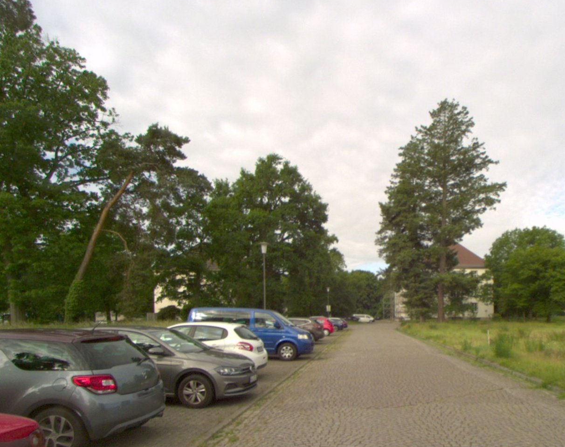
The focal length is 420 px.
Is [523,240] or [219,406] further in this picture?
[523,240]

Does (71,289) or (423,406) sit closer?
(423,406)

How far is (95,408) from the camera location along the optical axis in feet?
16.0

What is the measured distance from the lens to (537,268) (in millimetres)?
52224

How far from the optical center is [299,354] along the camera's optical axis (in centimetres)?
1539

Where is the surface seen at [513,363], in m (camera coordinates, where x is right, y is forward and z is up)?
(6.84, 11.04, -3.98)

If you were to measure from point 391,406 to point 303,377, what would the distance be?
16.5ft

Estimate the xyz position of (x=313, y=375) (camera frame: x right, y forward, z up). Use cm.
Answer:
(93, 1206, -441)

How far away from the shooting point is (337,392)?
8.80m

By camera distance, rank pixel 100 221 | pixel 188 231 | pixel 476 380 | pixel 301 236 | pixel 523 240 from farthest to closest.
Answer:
pixel 523 240, pixel 301 236, pixel 188 231, pixel 100 221, pixel 476 380

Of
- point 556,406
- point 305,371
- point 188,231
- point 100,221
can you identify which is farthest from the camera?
point 188,231

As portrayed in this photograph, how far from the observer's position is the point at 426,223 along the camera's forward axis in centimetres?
5156

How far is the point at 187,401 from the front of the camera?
744 cm

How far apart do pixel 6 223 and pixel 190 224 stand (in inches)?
739

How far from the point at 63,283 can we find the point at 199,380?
3924 centimetres

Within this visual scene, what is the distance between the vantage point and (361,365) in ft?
43.4

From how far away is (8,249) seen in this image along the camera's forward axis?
41601mm

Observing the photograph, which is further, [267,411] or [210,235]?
[210,235]

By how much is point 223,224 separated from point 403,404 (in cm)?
6096

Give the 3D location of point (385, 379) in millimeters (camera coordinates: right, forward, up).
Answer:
(2694, 10343, -3982)

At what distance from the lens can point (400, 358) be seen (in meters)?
15.4

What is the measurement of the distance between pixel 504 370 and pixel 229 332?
7.84 m

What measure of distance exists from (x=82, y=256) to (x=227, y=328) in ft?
131
